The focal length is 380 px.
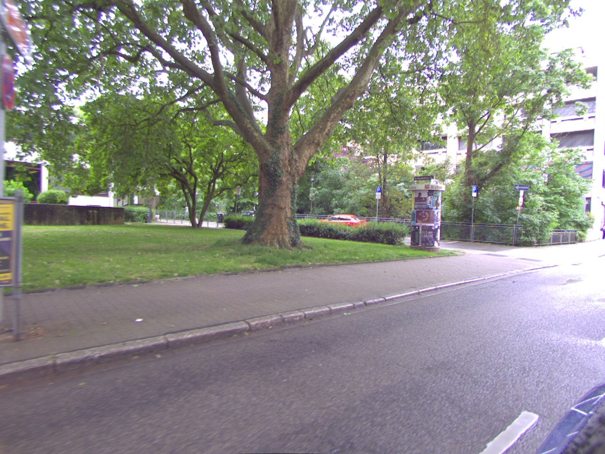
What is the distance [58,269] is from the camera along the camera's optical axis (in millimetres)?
7197

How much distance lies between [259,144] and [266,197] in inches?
63.6

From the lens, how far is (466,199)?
83.7 ft

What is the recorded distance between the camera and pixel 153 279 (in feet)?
23.8

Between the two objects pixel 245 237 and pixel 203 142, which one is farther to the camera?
pixel 203 142

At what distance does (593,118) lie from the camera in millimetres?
38533

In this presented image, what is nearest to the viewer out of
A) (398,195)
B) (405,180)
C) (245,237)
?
(245,237)

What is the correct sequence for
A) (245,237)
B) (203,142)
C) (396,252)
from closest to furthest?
(245,237) → (396,252) → (203,142)

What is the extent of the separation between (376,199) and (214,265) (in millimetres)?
25972

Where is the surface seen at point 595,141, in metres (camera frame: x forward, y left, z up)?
(39.11, -29.16, 8.20)

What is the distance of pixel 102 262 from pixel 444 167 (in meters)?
34.5

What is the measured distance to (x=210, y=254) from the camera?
10.2 meters

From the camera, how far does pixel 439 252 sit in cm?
1569

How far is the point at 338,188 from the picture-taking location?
3493 cm

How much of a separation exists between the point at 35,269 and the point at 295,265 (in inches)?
224

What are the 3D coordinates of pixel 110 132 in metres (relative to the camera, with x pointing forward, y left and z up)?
(16.33, 8.61, 4.05)

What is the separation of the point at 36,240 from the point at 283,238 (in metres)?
8.40

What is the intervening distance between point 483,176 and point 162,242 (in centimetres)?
2109

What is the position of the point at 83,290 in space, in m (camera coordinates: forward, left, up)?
(6.23, 3.75, -1.05)

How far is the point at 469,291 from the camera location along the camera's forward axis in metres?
8.57

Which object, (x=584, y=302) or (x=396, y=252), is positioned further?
(x=396, y=252)

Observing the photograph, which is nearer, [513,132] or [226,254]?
[226,254]

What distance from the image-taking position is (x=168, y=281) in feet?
24.2
